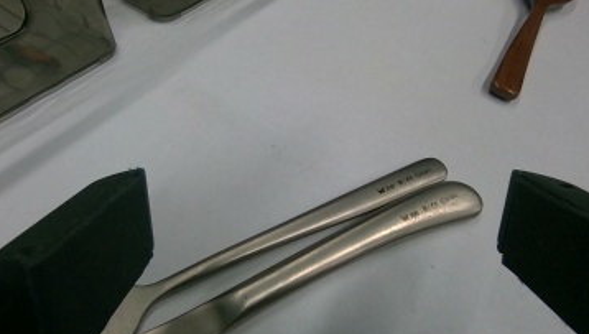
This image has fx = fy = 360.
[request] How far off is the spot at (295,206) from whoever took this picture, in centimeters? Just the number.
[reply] 14.5
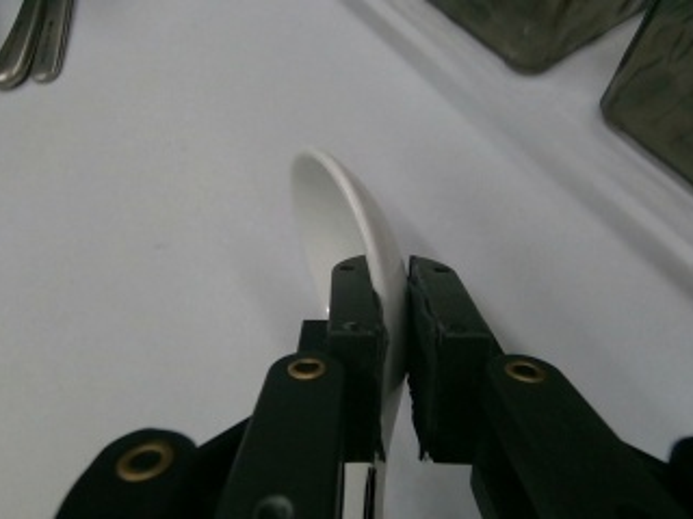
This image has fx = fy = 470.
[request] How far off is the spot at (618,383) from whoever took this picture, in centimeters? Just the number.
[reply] 13.2
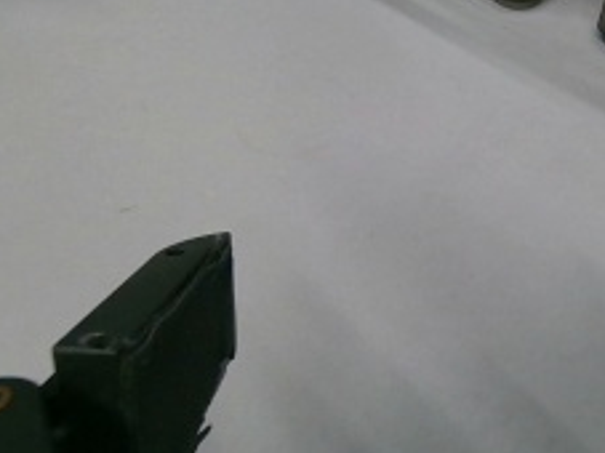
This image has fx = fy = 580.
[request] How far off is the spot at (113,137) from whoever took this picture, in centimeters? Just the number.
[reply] 19.8
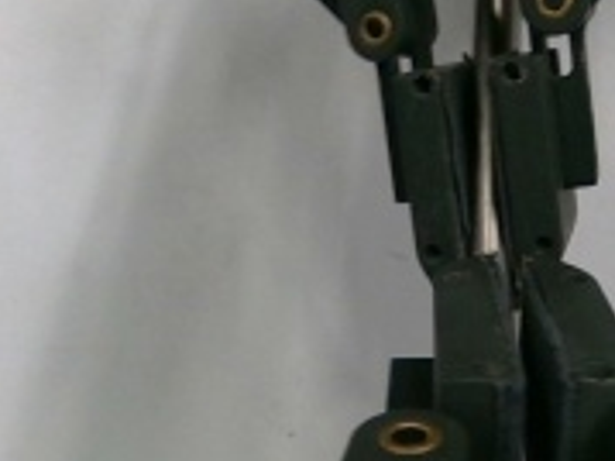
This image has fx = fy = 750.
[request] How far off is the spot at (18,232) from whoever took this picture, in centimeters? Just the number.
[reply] 20.5
